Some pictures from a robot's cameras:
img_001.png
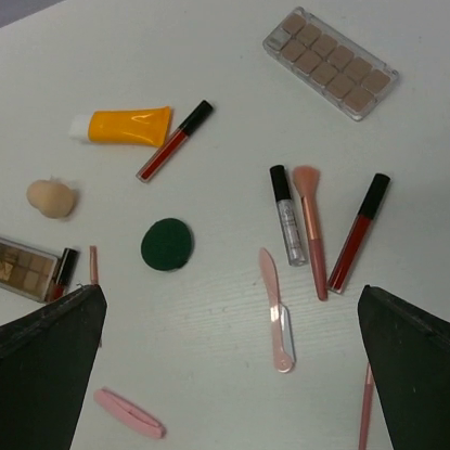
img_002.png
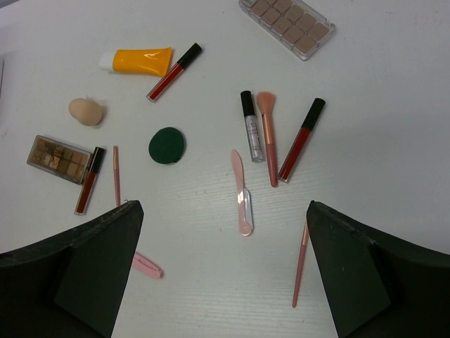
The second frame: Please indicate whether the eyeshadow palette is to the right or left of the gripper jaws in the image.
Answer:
left
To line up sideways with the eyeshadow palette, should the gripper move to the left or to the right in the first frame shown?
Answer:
right
